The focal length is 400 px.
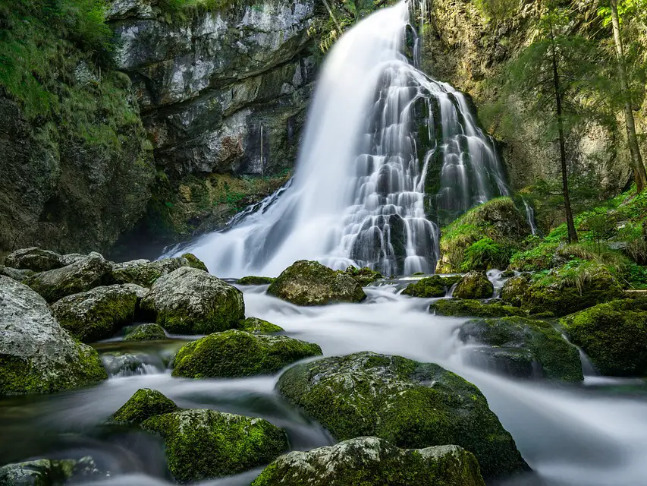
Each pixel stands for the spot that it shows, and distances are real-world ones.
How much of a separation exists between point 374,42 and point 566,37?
59.8ft

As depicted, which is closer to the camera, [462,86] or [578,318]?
[578,318]

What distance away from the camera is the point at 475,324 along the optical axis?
4982 millimetres

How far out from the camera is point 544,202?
1194 centimetres

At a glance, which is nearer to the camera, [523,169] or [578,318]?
[578,318]

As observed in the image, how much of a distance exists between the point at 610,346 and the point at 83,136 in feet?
53.9

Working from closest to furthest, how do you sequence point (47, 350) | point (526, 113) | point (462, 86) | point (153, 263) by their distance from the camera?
point (47, 350) < point (153, 263) < point (526, 113) < point (462, 86)

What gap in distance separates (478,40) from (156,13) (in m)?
15.8

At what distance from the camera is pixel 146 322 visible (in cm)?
614

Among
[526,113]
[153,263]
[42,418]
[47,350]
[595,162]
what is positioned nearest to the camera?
[42,418]

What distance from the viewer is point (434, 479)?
191 centimetres

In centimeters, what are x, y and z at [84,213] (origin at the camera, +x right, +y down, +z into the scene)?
(-903, -113, 1523)

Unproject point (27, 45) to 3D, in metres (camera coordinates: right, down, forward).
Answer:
(-9.27, -6.20, 12.67)

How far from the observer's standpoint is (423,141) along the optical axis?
694 inches

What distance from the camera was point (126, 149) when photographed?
16.7m

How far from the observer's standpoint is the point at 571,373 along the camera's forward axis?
13.6 feet

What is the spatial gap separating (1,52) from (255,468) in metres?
14.3

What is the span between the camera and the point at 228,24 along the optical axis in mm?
19961

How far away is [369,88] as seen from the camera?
2186cm

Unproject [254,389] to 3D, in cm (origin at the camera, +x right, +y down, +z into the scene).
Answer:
(-64, 136, 370)

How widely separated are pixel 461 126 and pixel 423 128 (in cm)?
175

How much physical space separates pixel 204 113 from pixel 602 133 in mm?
18093

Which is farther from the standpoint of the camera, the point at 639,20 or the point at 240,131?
the point at 240,131
